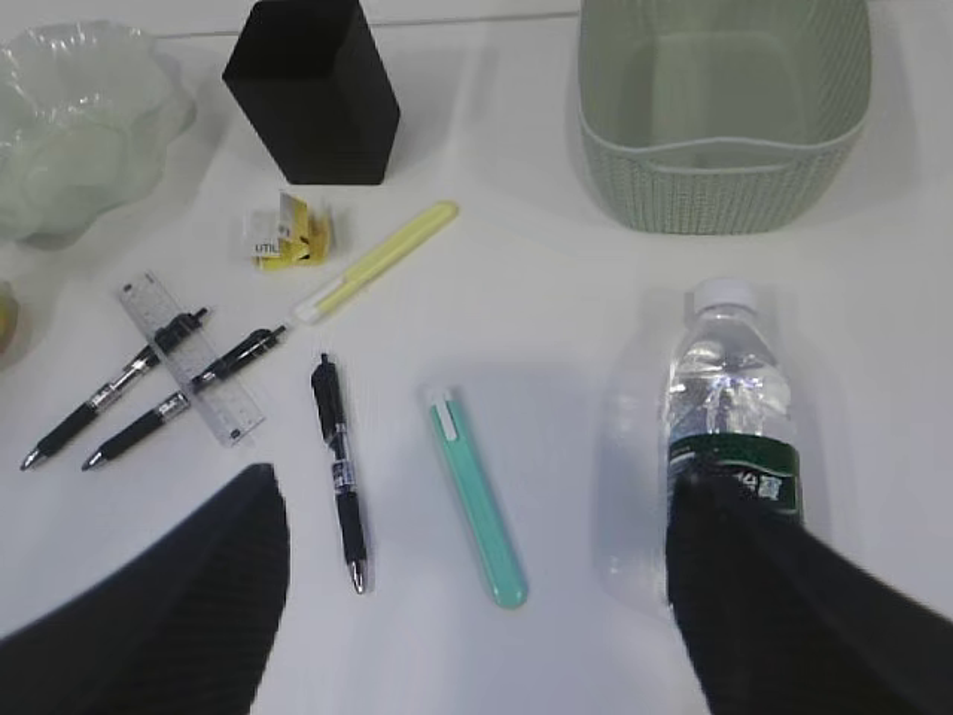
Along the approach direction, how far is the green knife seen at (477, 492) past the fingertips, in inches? 8.7 in
